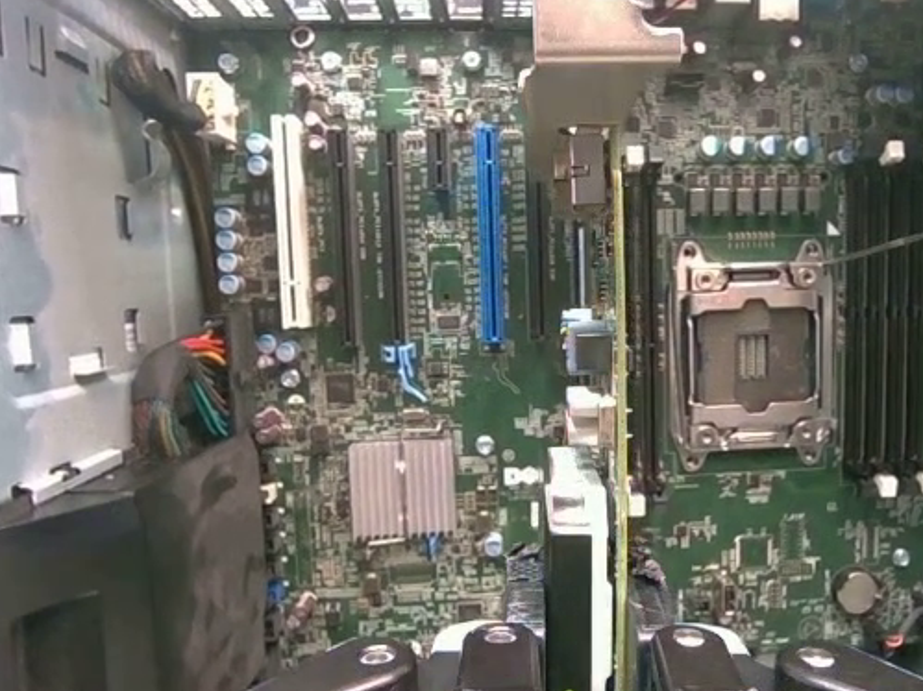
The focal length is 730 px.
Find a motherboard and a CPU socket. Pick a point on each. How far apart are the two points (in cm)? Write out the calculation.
Motherboard: at (433, 311), depth ≈ 31.6 cm
CPU socket: at (751, 340), depth ≈ 32.6 cm
Gap across the image ≈ 14.1 cm
Depth gap = 32.6 - 31.6 = 1.0 cm
Total distance = sqrt(gap across the image^2 + depth gap^2) = sqrt(14.1^2 + 1.0^2) = 14.1 cm
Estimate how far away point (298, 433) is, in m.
0.315
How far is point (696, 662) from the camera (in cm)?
10.1
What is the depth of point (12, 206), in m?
0.185
